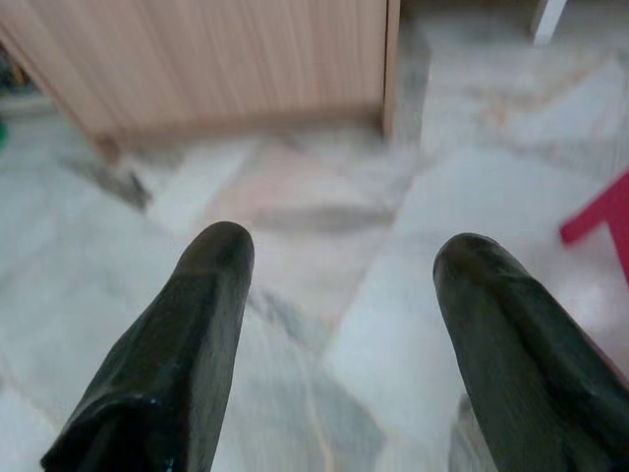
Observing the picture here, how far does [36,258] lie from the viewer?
2.474 ft

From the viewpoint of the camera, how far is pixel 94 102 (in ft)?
2.281

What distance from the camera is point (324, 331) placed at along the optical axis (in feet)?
1.959

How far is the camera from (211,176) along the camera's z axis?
0.795m

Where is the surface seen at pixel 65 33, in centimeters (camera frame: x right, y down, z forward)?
(-36.6, -29.3, 58.0)

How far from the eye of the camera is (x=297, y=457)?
20.19 inches

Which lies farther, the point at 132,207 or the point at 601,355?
the point at 132,207

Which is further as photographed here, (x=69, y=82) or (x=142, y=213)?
(x=142, y=213)

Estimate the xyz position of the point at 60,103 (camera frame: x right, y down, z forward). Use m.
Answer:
(-0.448, -0.229, 0.696)

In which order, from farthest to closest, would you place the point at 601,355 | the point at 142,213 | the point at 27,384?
the point at 142,213, the point at 27,384, the point at 601,355

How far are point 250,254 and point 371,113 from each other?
0.691 m

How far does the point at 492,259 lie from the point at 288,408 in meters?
0.523

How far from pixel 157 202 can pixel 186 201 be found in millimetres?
58

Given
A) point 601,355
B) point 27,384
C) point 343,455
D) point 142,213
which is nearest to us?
point 601,355

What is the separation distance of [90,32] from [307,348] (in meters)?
0.558

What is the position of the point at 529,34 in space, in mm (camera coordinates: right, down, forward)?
(491, -462, 918)

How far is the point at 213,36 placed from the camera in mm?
593

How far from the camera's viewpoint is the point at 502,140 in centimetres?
77.4

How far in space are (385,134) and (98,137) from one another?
1.828ft

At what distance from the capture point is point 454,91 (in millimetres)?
845

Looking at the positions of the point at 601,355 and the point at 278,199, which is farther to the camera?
the point at 278,199

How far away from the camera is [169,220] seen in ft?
2.468

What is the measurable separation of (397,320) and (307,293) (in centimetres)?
14.5
